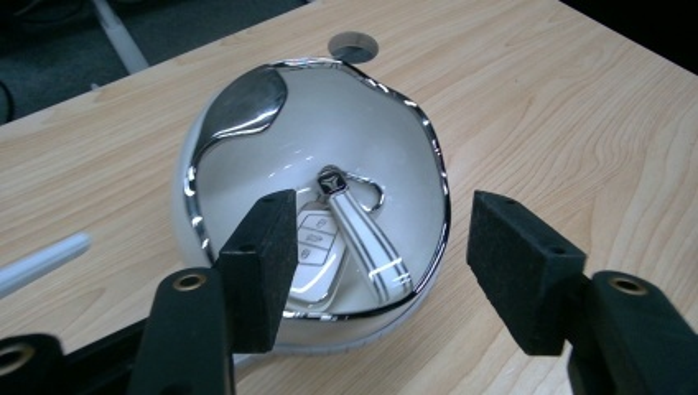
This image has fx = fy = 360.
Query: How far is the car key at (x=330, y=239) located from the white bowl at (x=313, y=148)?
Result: 5.5 cm
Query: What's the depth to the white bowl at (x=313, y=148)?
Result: 21.0 cm
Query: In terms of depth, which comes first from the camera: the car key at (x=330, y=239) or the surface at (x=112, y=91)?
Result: the car key at (x=330, y=239)
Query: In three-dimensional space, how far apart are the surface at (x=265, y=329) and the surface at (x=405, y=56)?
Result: 32.4 cm
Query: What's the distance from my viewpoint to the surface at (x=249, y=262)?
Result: 7.1 cm
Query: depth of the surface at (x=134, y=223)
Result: 23.9 cm
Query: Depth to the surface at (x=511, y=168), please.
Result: 28.1 cm
